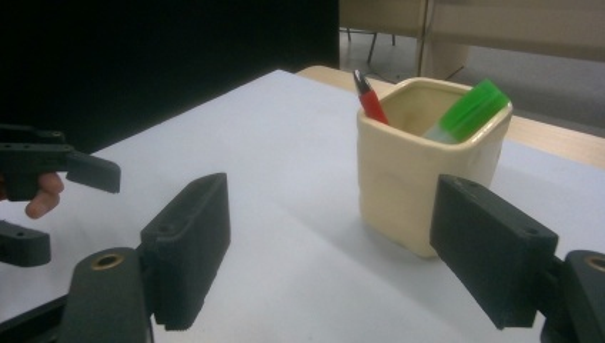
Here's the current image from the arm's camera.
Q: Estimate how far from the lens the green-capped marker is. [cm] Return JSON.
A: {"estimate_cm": 20.4}
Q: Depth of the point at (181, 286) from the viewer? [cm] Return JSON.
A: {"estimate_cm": 6.7}
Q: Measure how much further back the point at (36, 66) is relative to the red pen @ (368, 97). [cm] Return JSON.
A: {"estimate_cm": 45.0}
